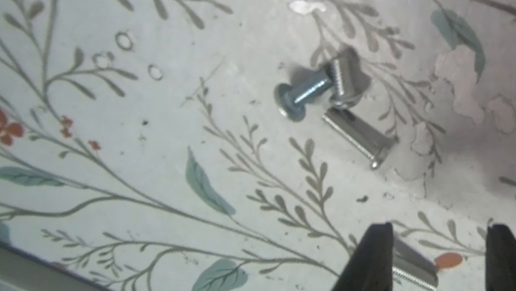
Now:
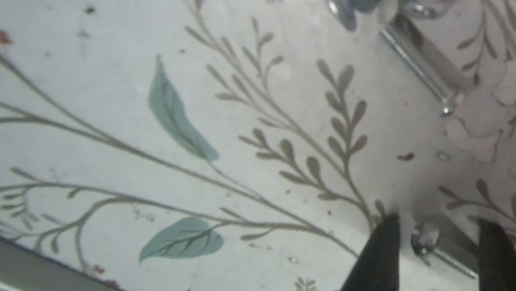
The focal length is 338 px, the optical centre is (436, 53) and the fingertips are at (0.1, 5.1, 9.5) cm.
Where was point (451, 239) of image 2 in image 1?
[410, 261]
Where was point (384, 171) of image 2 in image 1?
[350, 211]
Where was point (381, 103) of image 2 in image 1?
[337, 162]
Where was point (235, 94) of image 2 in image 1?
[240, 166]
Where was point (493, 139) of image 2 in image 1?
[421, 181]
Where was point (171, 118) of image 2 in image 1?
[201, 187]
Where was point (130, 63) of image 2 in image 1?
[172, 153]
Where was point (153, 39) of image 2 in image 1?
[184, 137]
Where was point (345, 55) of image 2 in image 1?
[306, 132]
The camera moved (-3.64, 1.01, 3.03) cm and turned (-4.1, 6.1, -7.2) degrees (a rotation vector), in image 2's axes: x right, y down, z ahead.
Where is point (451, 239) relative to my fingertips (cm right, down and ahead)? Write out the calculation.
Same point in image 1: (410, 261)
Lens distortion: small
With the camera's turn undone = (410, 261) rotated by (4.1, -6.1, 7.2) degrees = (351, 225)
Disparity in x = 351 - 451 = -100 px
Pixels from centre = 351 - 436 = -85 px
Depth = (focal length × move right - pixels from centre × move ahead) / disparity = (338 × (-3.64) - (-85) × 3.03) / (-100) = (-1230.32 - (-257.55)) / (-100) = -972.77 / (-100) = 9.7 cm
Right of the camera ≈ 0.4 cm
Down from the camera ≈ 5.0 cm
From the fingertips = (right, down, depth) - fingertips = (0.4, 5.0, 9.7) - (0.1, 5.1, 9.5) = (0.3, -0.1, 0.2) cm
Between the fingers? yes
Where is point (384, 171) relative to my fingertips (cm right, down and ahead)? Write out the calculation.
Same point in image 1: (350, 211)
Lens distortion: small
With the camera's turn undone = (350, 211) rotated by (4.1, -6.1, 7.2) degrees = (296, 173)
Disparity in x = 296 - 384 = -88 px
Pixels from centre = 296 - 436 = -140 px
Depth = (focal length × move right - pixels from centre × move ahead) / disparity = (338 × (-3.64) - (-140) × 3.03) / (-88) = (-1230.32 - (-424.2)) / (-88) = -806.12 / (-88) = 9.2 cm
Right of the camera ≈ -1.4 cm
Down from the camera ≈ 3.0 cm
From the fingertips = (right, down, depth) - fingertips = (-1.4, 3.0, 9.2) - (0.1, 5.1, 9.5) = (-1.5, -2.1, -0.3) cm
Between the fingers? no
